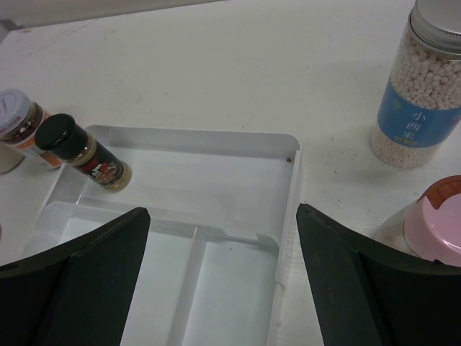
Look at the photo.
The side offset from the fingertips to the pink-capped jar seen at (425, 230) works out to 108 millimetres right.
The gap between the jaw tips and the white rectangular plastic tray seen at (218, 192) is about 158 millimetres.
